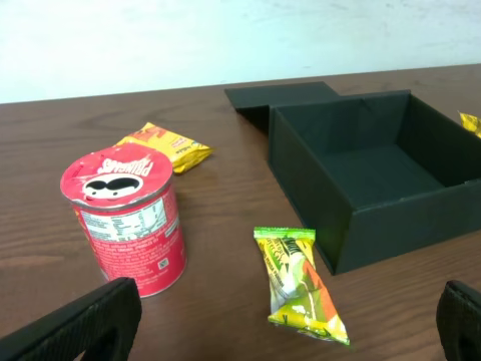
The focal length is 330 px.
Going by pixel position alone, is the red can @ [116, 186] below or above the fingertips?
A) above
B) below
A)
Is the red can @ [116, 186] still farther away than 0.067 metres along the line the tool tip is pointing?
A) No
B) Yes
B)
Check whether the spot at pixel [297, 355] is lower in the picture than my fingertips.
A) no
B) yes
B)
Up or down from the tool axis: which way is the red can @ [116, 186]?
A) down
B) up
A)
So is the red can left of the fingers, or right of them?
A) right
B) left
B)
